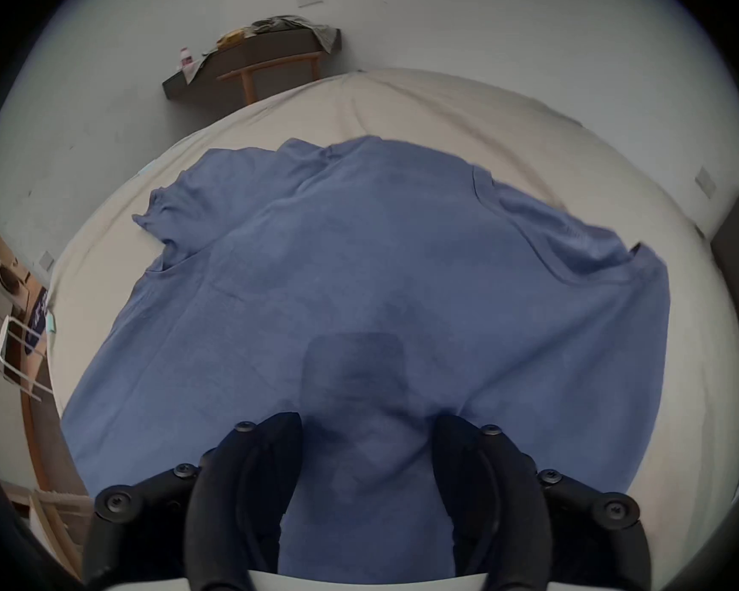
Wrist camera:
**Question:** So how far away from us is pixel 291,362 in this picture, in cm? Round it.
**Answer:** 15 centimetres

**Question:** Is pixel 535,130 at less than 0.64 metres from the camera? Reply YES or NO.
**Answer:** YES

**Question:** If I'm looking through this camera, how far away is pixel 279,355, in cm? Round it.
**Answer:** 15 centimetres

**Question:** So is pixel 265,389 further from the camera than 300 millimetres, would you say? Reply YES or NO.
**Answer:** NO

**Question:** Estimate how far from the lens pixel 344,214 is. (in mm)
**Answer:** 194 millimetres

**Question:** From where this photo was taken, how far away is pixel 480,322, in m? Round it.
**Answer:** 0.15 metres

